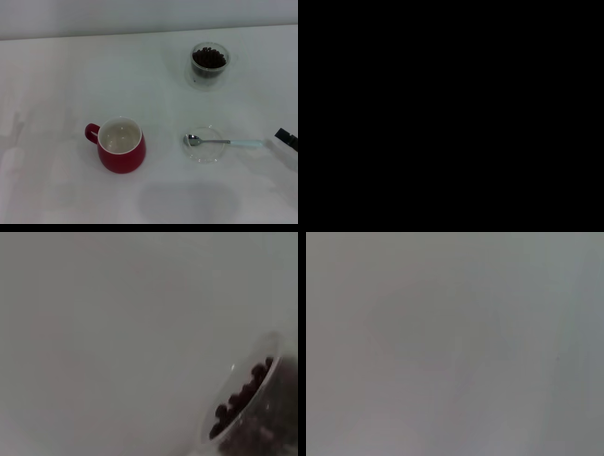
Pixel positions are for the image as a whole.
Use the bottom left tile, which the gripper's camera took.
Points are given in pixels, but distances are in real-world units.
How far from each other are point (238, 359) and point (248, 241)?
0.390 feet

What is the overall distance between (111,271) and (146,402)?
0.144m

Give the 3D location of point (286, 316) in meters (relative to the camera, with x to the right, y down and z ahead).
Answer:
(0.120, -0.024, 0.565)

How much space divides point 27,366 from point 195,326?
0.180m

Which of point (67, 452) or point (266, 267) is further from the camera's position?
point (67, 452)

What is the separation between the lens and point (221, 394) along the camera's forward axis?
42.8 cm

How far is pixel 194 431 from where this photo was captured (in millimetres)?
663

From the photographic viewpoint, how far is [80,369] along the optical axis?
2.152 feet

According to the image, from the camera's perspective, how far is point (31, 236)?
0.589m

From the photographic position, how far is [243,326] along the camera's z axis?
1.911 ft

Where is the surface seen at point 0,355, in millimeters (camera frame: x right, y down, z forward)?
(-144, 11, 671)

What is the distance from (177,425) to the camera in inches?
26.12

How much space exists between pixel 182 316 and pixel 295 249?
122 millimetres

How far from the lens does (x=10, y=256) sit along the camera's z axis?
60.5 centimetres

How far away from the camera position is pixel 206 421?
41.2cm
